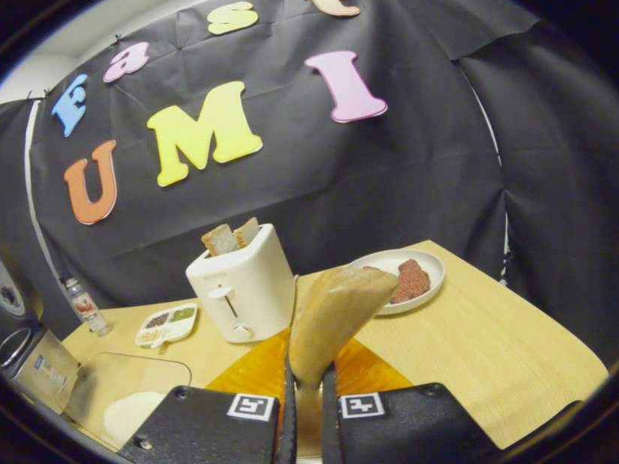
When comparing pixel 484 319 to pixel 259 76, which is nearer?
pixel 484 319

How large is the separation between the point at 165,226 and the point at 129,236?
155 mm

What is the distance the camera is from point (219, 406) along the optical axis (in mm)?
56

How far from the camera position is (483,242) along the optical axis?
0.664 m

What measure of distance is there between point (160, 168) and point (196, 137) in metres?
0.161

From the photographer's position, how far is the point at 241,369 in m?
0.091

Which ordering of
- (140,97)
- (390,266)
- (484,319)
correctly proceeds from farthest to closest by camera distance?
1. (140,97)
2. (390,266)
3. (484,319)

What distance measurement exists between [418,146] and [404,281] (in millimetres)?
461

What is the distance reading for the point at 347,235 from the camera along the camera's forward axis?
660mm

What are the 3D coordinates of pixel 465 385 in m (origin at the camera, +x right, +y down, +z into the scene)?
(0.163, 0.178, 0.156)

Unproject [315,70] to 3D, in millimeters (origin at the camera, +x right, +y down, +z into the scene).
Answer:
(21, -552, 568)

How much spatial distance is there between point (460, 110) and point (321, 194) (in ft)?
1.869

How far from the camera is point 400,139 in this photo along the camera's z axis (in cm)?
60.0

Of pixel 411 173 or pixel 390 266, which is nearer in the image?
pixel 390 266

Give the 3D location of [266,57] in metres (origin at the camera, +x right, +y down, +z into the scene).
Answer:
(-0.134, -0.643, 0.572)

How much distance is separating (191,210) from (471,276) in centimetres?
71.7

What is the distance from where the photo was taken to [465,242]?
664 mm

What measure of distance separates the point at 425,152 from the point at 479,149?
21.5 centimetres

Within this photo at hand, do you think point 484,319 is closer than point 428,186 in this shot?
Yes

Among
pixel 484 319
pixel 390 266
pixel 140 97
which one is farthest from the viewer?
pixel 140 97

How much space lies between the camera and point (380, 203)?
0.641 metres

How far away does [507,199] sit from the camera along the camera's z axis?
23.79 inches

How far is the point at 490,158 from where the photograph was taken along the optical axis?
1.932 ft
